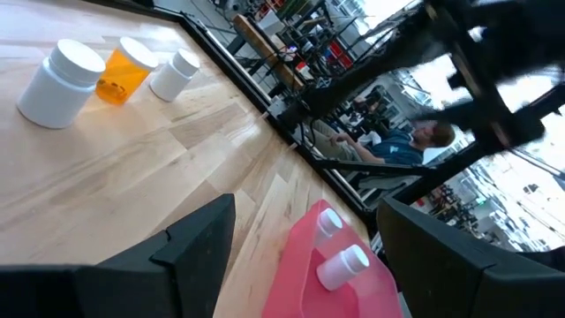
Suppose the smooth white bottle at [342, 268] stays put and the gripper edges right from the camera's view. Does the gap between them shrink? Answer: Yes
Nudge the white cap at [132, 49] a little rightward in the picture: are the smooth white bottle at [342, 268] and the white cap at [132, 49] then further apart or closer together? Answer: Closer together
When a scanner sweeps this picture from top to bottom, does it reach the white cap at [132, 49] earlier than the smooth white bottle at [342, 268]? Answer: Yes
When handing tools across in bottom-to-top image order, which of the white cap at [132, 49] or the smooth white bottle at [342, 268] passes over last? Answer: The white cap
